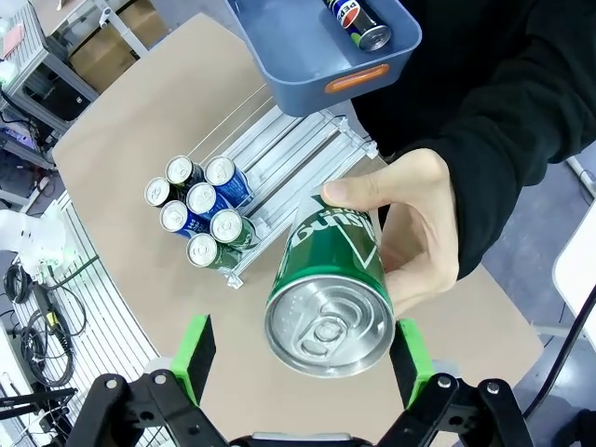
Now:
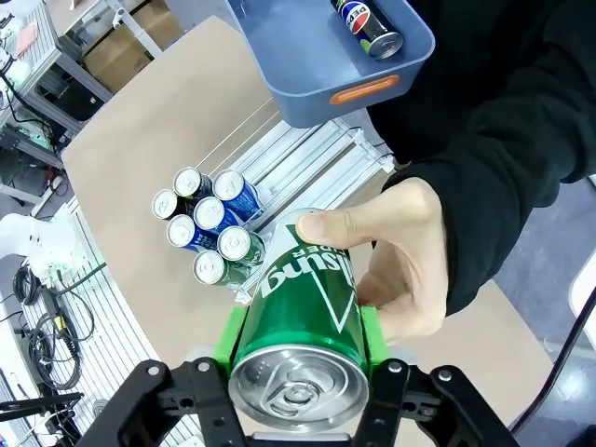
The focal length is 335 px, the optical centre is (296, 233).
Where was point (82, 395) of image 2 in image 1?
[75, 390]
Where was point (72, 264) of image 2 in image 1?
[63, 259]
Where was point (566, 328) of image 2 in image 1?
[554, 312]
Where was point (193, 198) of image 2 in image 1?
[184, 186]
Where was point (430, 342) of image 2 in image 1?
[419, 320]
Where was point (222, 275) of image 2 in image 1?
[214, 258]
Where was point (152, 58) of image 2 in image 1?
[137, 57]
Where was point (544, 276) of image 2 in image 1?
[529, 263]
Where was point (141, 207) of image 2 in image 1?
[132, 198]
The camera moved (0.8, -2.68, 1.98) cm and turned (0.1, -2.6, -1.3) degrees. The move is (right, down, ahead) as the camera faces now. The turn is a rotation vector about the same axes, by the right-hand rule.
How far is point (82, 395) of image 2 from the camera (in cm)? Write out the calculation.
In image 1: (75, 390)
Lens distortion: too large to triangulate
Estimated depth ≈ 73.0 cm
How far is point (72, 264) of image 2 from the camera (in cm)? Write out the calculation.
In image 1: (63, 259)
Lens distortion: too large to triangulate
Estimated depth ≈ 84.6 cm
